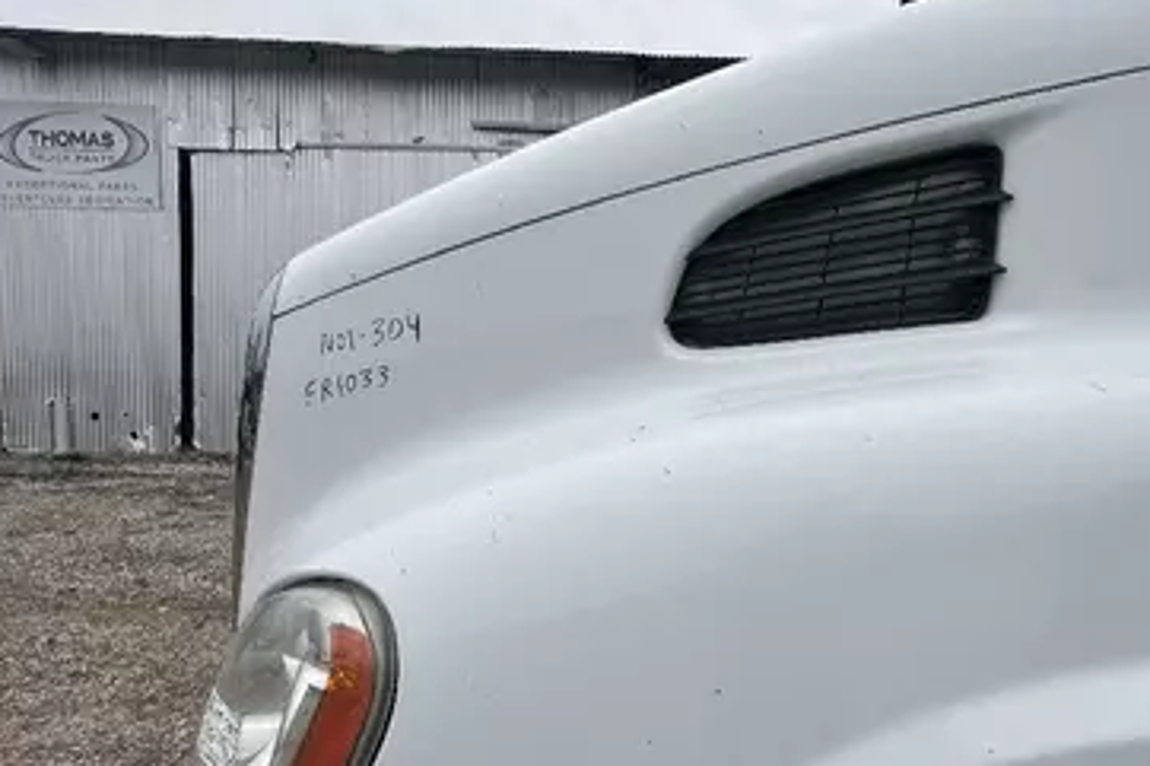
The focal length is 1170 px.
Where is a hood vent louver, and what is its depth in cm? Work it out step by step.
Location: (849, 255)
Edge pixels: (671, 309), (999, 211)
Apparent size = sqrt((999 - 671)^2 + (309 - 211)^2) = 342 px
Physical size: about 53.7 cm
Depth = focal length * physical size / apparent size = 1170 * 53.7 / 342 = 183.7 cm
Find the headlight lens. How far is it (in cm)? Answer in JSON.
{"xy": [290, 723], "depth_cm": 167.8}
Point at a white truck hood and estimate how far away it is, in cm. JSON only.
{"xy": [821, 100], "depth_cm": 182.5}
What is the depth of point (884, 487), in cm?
159.8
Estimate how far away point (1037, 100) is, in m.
1.756
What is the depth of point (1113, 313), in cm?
172.4
